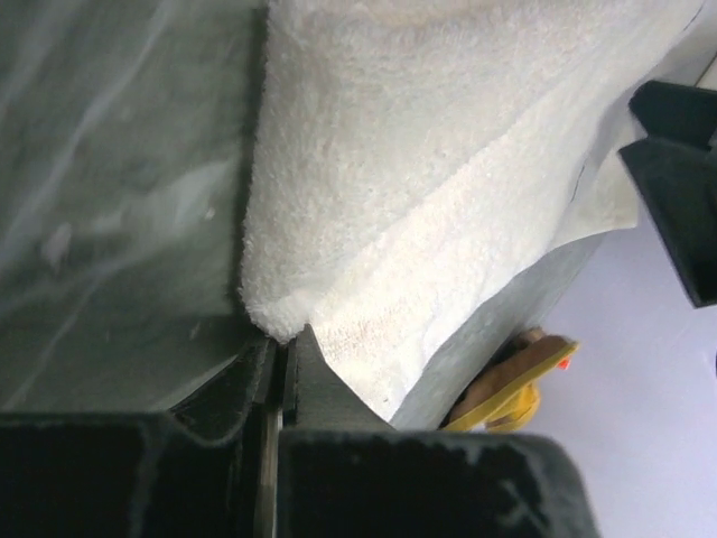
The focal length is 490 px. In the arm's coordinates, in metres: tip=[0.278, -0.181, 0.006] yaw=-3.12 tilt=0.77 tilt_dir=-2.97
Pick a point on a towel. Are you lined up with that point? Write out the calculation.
Towel: at (438, 100)
Where the gripper would land if lowered straight down: (275, 318)
Gap right in the image: about 0.043 m
Gap up in the image: about 0.063 m
Image right, in the arm's axes = (cos(yaw), sin(yaw)) = (cos(-3.12), sin(-3.12)) = (-1.000, -0.022)
Image up, in the arm's axes = (-sin(yaw), cos(yaw)) = (0.022, -1.000)
Move = gap right * image right + gap up * image up = 0.043 * (-1.000, -0.022) + 0.063 * (0.022, -1.000) = (-0.042, -0.064) m
New position = tip + move = (0.278, -0.181) + (-0.042, -0.064) = (0.236, -0.245) m
Distance to move = sqrt((-0.042)^2 + (-0.064)^2) = 0.077 m
Lined up (within 0.02 m)? 0.077 >= 0.02, so no
